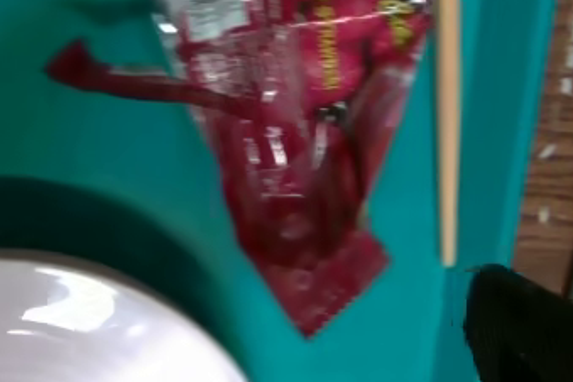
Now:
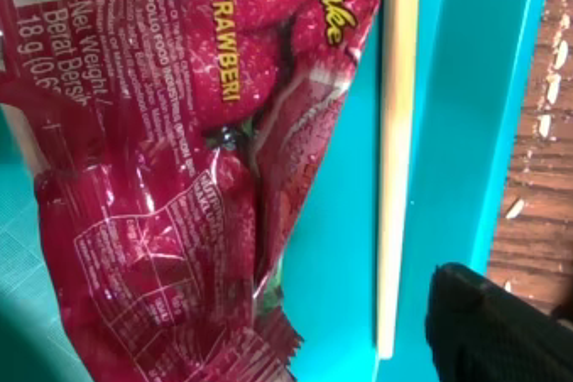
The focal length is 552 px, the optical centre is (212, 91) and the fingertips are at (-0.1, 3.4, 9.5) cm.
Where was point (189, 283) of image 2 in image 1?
[311, 213]
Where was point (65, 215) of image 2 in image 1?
[230, 172]
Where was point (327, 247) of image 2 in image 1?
[400, 180]
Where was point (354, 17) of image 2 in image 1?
[413, 33]
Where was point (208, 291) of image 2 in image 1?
[324, 217]
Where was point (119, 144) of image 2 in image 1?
[259, 124]
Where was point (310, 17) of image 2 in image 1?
[383, 34]
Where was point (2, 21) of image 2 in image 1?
[184, 52]
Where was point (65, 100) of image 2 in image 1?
[225, 98]
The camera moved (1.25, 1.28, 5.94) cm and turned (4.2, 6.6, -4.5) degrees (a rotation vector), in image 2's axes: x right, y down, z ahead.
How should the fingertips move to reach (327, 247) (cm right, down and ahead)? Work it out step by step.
Same point in image 1: (400, 180)
Lens distortion: small, but the point shifts too little to triangulate reliably
Depth ≈ 14.2 cm
Right of the camera = (x − centre x) × depth / focal length = (327 − 212) × 14.2 / 552 = 3.0 cm
Down from the camera = (y − centre y) × depth / focal length = (247 − 91) × 14.2 / 552 = 4.0 cm
From the fingertips = (right, down, depth) − fingertips = (3.0, 4.0, 14.2) − (-0.1, 3.4, 9.5) = (3.1, 0.6, 4.7) cm
Would closing now pinch that exact spot? no
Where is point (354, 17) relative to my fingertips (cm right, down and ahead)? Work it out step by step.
Same point in image 1: (413, 33)
Lens distortion: small
Without the rotation = (413, 33) rotated by (-4.2, -6.6, 4.5) degrees = (345, 88)
Parallax in y = 88 − 17 = 71 px
Pixels from centre = 88 − 91 = -3 px
Depth = (focal length × move down − pixels from centre × move ahead) / parallax = (552 × 1.28 − (-3) × 5.94) / 71 = (706.56 − (-17.82)) / 71 = 724.38 / 71 = 10.2 cm
Right of the camera = (x − centre x) × depth / focal length = (354 − 212) × 10.2 / 552 = 2.6 cm
Down from the camera = (y − centre y) × depth / focal length = (17 − 91) × 10.2 / 552 = -1.4 cm
From the fingertips = (right, down, depth) − fingertips = (2.6, -1.4, 10.2) − (-0.1, 3.4, 9.5) = (2.7, -4.8, 0.7) cm
Would closing now pinch that exact spot? no
